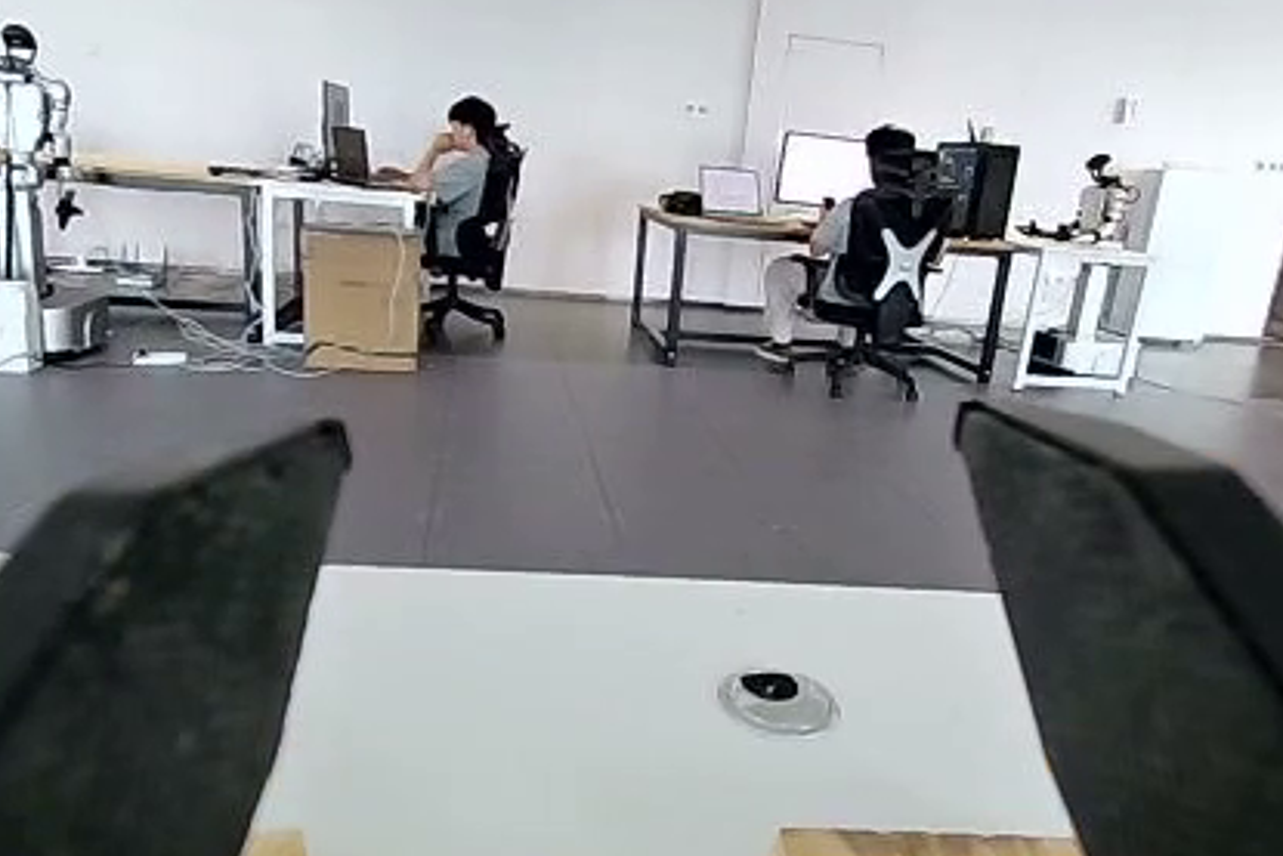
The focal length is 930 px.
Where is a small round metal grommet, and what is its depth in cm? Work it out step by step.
Position in the image: (786, 706)
Edge pixels: (721, 703), (836, 703)
Size in the image = 836 − 721 = 115 px
Real size ≈ 5.9 cm
Depth = focal length × real size ÷ size in the image = 930 × 5.9 ÷ 115 = 47.7 cm
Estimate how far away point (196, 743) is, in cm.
7.0
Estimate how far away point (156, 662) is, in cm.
6.5
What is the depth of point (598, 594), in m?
0.549
